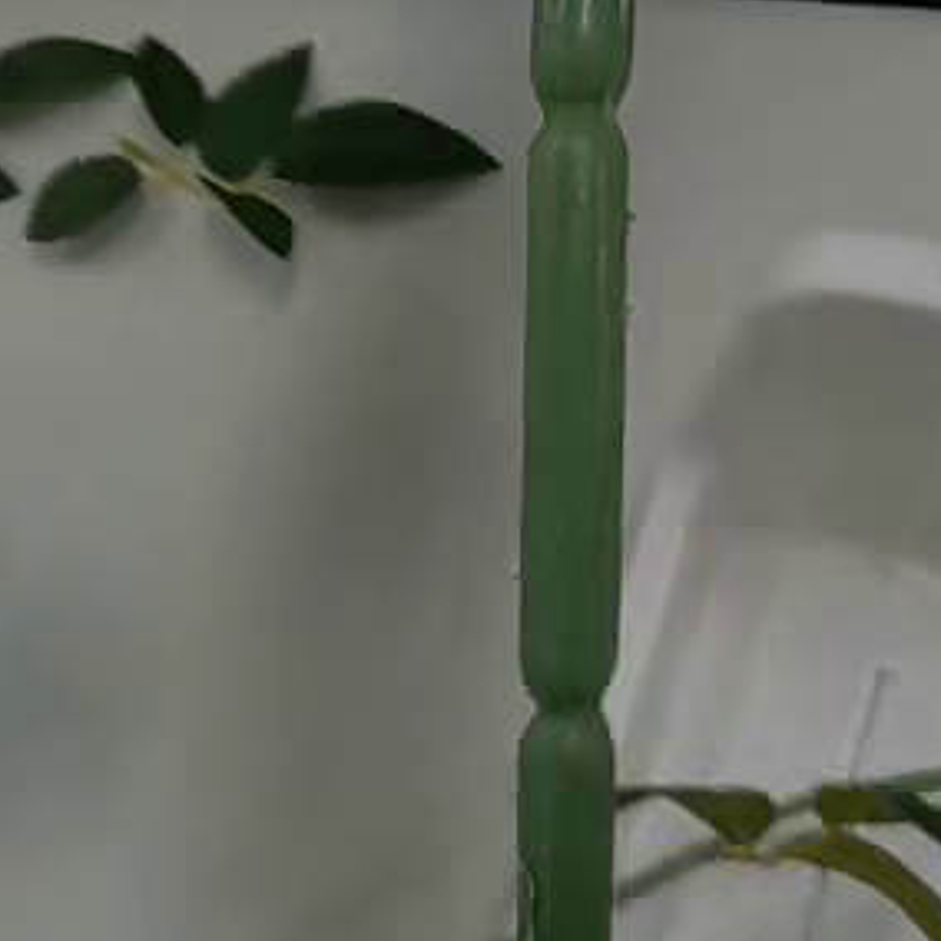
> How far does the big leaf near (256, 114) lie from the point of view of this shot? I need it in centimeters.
around 45.0 centimeters
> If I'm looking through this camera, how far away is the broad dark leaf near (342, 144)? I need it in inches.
around 17.0 inches
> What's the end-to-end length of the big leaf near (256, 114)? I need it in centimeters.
around 5.2 centimeters
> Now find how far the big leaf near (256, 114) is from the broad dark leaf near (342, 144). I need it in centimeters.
around 4.2 centimeters
